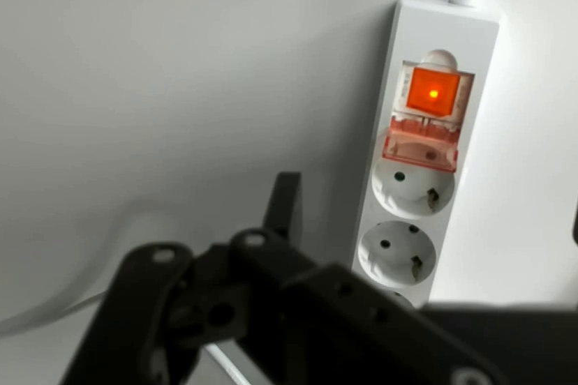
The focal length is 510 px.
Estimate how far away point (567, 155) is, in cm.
26.7
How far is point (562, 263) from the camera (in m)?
0.289
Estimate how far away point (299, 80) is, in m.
0.279
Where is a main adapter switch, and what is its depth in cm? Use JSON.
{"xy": [434, 84], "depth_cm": 23.4}
